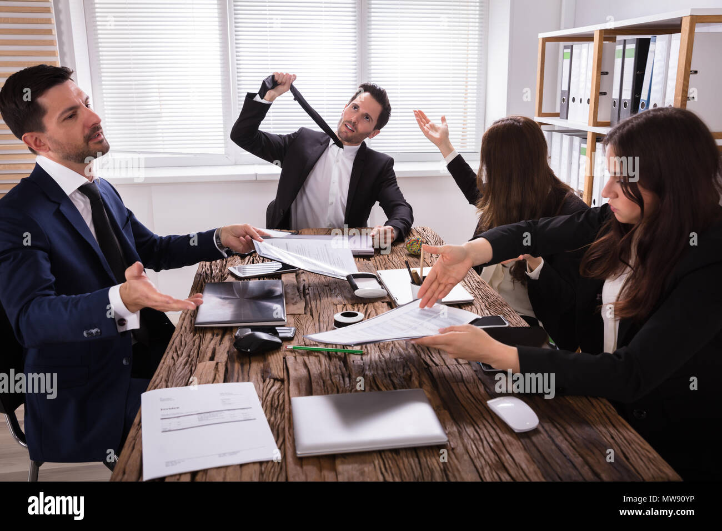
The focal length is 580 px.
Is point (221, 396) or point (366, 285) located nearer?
point (221, 396)

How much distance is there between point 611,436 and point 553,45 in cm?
319

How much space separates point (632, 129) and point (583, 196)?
1571mm

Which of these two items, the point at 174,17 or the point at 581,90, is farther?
the point at 174,17

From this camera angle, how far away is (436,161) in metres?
3.99

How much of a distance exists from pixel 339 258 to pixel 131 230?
0.70 meters

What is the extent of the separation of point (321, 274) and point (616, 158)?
2.75 feet

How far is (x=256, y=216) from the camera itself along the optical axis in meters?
3.58

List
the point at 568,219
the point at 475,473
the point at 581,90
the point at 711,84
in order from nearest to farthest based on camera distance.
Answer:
1. the point at 475,473
2. the point at 568,219
3. the point at 711,84
4. the point at 581,90

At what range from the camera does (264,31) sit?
360 centimetres

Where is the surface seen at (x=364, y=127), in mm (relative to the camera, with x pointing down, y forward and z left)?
(-684, 2859, -15)

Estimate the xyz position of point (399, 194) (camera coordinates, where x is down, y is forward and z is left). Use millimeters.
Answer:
(-339, 2740, -181)

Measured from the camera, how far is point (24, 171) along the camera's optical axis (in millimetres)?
3293

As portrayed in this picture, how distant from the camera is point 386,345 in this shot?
1325 mm

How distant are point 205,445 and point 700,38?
2134 mm

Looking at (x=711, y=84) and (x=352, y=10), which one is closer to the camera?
(x=711, y=84)

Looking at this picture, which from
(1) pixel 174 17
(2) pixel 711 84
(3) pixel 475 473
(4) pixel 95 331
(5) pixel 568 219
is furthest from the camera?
(1) pixel 174 17

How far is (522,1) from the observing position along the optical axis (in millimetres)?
3496

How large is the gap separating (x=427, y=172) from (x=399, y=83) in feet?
2.13

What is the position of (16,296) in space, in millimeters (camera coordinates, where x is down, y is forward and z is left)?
(71, 1314, 785)

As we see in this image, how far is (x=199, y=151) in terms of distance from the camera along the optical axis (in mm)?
3691

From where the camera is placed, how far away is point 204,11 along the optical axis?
138 inches

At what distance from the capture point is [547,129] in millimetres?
3340
